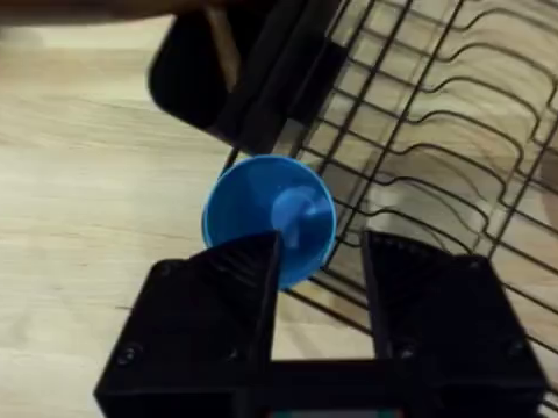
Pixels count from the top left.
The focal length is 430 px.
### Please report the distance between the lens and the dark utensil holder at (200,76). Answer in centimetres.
29.3 centimetres

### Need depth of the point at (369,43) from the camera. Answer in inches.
14.0 inches

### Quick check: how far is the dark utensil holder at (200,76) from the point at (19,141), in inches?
8.7 inches

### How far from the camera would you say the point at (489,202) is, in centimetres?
33.5 centimetres

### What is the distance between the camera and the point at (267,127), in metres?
0.305 metres

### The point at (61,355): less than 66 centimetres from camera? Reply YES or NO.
YES

